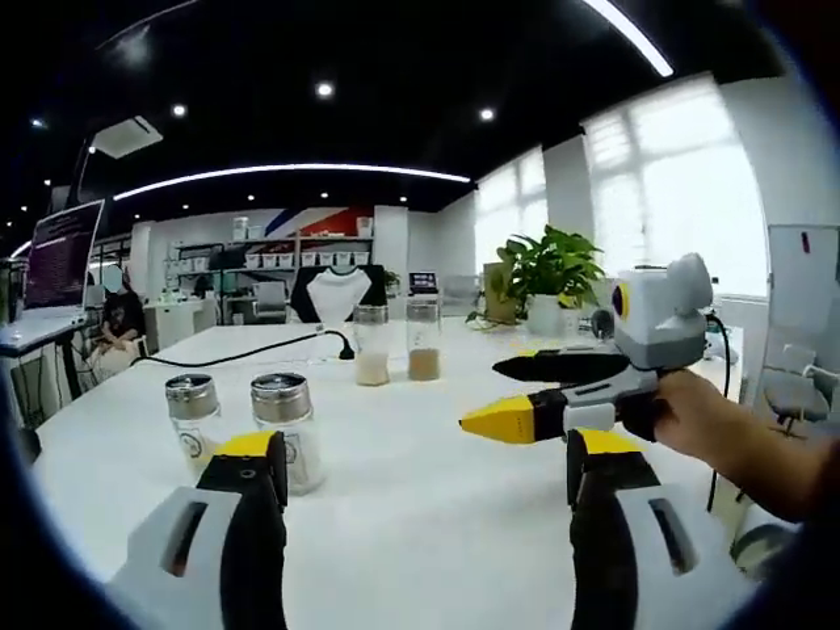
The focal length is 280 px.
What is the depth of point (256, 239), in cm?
435.1
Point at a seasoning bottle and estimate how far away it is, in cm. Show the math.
Position in the image: (421, 309)
Edge pixels: (407, 339), (440, 339)
Apparent size = 440 - 407 = 33 px
True size ~ 5.4 cm
Depth = focal length * true size / apparent size = 280 * 5.4 / 33 = 45.8 cm
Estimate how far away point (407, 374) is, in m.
0.480
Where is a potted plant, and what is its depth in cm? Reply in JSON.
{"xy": [555, 269], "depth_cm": 80.8}
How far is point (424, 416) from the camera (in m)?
0.320
